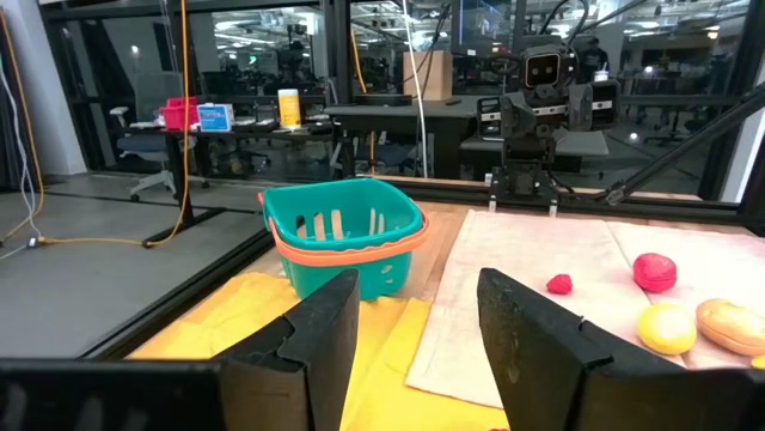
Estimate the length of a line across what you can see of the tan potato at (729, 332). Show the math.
Physical size ≈ 3.9 cm
Edges: (724, 347), (739, 306)
Apparent size = √((739 - 724)² + (347 - 306)²) = 44 px
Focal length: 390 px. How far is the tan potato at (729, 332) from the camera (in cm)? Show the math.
Distance from the camera = focal length · physical size / apparent size = 390 · 3.9 / 44 = 34.6 cm
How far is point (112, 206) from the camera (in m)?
3.22
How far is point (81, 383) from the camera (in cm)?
3.5
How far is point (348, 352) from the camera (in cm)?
8.9
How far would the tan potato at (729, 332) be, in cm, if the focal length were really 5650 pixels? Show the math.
Distance from the camera = focal length · physical size / apparent size = 5650 · 3.9 / 44 = 500.8 cm
